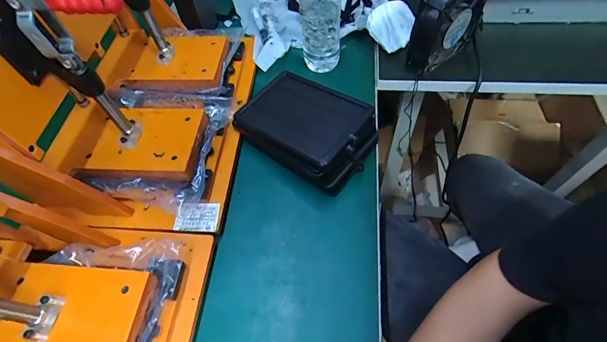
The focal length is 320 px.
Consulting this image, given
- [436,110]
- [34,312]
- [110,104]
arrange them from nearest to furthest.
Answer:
[34,312] < [110,104] < [436,110]

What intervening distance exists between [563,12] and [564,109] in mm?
650

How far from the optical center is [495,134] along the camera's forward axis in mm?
1105

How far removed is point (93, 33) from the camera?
39.7 centimetres

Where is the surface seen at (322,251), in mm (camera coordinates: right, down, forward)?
(24, 100, 400)

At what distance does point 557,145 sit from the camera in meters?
1.049

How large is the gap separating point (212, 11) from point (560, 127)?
1.102 meters

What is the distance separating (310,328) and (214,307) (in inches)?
4.30

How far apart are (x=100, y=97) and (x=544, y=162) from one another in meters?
1.249

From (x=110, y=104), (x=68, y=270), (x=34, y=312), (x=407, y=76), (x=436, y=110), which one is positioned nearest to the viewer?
(x=34, y=312)

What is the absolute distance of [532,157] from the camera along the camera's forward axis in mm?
1079

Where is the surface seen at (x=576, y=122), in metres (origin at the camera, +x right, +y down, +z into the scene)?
(0.847, -0.149, 1.005)

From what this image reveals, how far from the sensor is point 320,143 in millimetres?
422

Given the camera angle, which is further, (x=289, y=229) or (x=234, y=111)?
(x=234, y=111)

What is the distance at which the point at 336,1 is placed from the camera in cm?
49.8

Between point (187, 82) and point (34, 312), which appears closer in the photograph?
point (34, 312)

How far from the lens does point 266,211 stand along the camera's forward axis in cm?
42.4

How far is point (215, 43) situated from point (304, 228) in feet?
1.095

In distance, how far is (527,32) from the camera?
55.9 cm

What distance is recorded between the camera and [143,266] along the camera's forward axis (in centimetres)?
36.0

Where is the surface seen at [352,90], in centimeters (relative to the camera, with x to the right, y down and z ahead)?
(8.8, -14.4, 57.9)

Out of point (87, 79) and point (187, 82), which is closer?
point (87, 79)

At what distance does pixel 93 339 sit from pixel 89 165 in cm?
21.2
